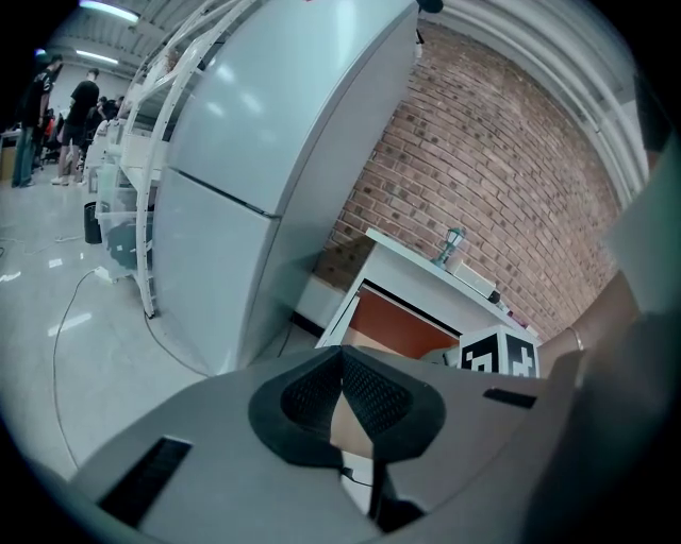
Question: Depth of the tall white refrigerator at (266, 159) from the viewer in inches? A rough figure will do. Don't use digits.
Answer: Nine inches.

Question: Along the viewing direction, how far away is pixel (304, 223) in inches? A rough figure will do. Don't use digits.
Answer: Seventeen inches.

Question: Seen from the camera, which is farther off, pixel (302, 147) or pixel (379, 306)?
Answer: Pixel (379, 306).

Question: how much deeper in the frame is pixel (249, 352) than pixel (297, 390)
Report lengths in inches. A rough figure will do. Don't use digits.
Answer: Eighteen inches.

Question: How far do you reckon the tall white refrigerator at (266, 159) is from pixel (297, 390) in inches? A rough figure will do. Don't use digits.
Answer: Thirteen inches.

